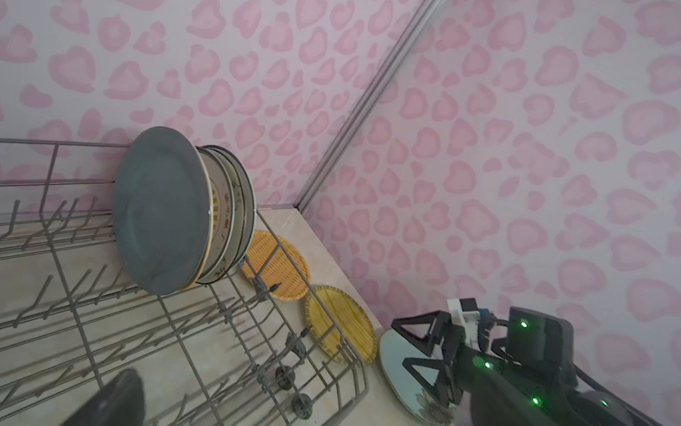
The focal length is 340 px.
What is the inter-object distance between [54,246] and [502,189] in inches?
32.64

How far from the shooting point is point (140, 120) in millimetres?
540

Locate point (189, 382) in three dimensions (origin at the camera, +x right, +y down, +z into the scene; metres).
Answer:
(-0.219, 0.225, 0.485)

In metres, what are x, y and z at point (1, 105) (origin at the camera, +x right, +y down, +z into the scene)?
(-0.444, -0.132, 0.398)

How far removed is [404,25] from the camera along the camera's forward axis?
0.816m

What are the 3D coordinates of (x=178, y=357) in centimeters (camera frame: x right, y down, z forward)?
(-24.1, 19.9, 49.6)

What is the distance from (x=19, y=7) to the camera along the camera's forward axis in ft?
1.151

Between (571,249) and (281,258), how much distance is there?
0.574m

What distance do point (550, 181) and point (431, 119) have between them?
0.890 feet

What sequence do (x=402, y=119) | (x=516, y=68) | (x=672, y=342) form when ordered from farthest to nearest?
(x=402, y=119)
(x=516, y=68)
(x=672, y=342)

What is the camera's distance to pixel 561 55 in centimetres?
69.6

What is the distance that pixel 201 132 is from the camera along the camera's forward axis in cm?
64.0

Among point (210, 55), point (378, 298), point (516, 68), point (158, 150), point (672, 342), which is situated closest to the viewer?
point (158, 150)

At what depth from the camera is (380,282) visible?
93.3cm

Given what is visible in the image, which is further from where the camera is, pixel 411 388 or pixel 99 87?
pixel 411 388

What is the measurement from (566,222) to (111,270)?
81.9 centimetres

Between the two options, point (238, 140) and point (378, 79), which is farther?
point (378, 79)

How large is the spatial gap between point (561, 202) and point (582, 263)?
0.110 metres

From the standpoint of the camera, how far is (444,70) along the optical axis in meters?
0.813

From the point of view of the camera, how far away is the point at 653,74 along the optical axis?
24.86 inches

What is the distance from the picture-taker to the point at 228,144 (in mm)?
707

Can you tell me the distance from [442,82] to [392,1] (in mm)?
204

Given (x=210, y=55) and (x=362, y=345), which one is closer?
(x=210, y=55)
